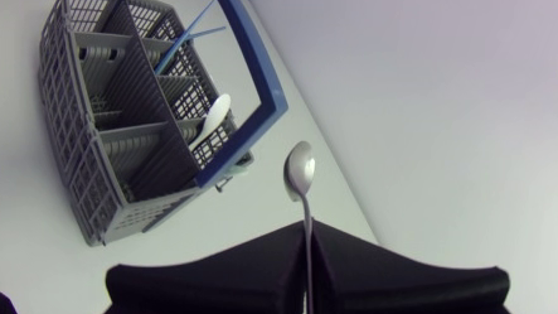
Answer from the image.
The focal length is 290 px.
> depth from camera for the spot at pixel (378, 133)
72.5 cm
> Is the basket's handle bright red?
No, it's blue.
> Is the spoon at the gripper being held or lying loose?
Held by the gripper
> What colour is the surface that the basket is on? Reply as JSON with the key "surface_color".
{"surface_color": "white"}
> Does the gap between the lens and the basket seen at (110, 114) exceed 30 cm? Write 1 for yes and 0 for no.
0
